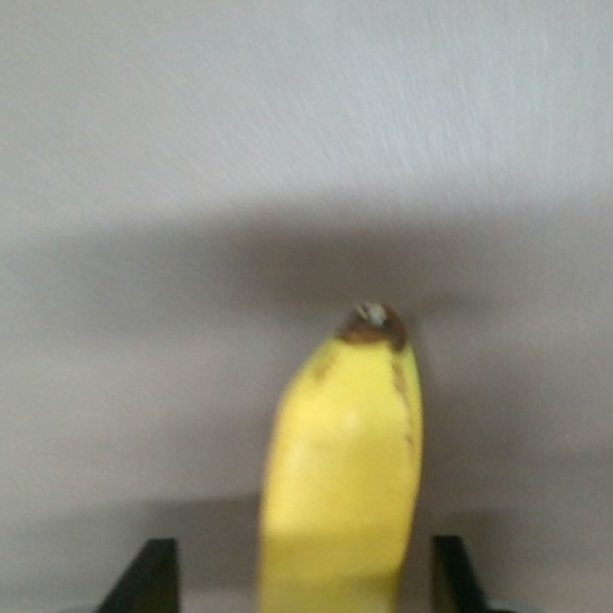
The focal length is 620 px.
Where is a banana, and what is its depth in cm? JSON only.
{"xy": [345, 448], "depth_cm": 13.9}
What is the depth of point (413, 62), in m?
0.144
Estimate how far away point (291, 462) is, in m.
0.143
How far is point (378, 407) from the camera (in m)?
0.138
